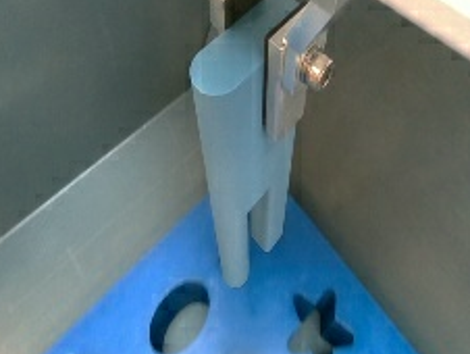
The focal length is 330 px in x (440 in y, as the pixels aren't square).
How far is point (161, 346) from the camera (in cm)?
24.8
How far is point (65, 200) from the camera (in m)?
0.314
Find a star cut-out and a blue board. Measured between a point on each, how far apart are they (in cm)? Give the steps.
Star cut-out: at (319, 334), depth ≈ 23.7 cm
Blue board: at (254, 321), depth ≈ 22.7 cm
Gap in the image plane ≈ 4.9 cm
Depth gap = 23.7 − 22.7 = 1.0 cm
Straight-line distance = √(gap in the image plane² + depth gap²) = √(4.9² + 1.0²) = 5.0 cm
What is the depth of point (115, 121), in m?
0.331
